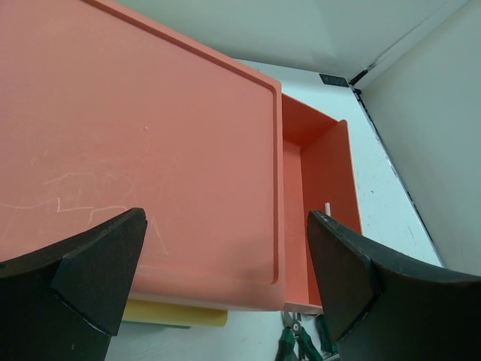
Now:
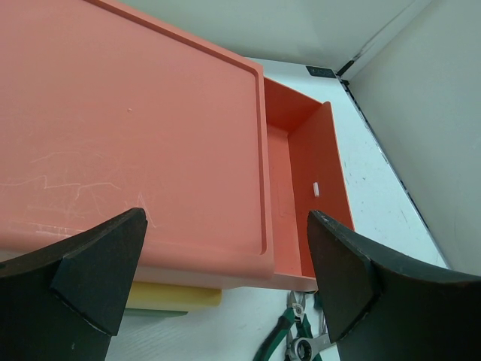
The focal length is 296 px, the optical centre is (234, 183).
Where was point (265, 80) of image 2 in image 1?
[283, 96]
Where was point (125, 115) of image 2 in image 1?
[141, 134]
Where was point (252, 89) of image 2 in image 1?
[270, 106]
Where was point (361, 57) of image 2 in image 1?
[375, 67]
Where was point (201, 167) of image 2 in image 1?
[215, 189]
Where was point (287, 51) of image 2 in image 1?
[301, 58]
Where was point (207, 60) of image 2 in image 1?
[225, 76]
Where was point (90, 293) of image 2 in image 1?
on the gripper
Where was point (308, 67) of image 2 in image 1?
[321, 75]
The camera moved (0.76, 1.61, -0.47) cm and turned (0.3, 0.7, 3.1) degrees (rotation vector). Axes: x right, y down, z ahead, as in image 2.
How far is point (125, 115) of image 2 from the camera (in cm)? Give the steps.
Same point in image 1: (141, 134)
Lens distortion: small
Corrected for the turn = (141, 134) rotated by (-0.3, -0.7, -3.1) degrees = (135, 141)
Disparity in y = 141 - 115 = 26 px
Pixels from centre = 141 - 183 = -42 px
Depth = (focal length · move down - pixels from centre · move ahead) / disparity = (296 · 1.61 - (-42) · (-0.47)) / 26 = (476.56 - 19.74) / 26 = 456.82 / 26 = 17.6 cm
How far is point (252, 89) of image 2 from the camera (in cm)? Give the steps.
Same point in image 1: (270, 106)
Lens distortion: small
Corrected for the turn = (270, 106) rotated by (-0.3, -0.7, -3.1) degrees = (262, 106)
Disparity in y = 106 - 89 = 17 px
Pixels from centre = 106 - 183 = -77 px
Depth = (focal length · move down - pixels from centre · move ahead) / disparity = (296 · 1.61 - (-77) · (-0.47)) / 17 = (476.56 - 36.19) / 17 = 440.37 / 17 = 25.9 cm
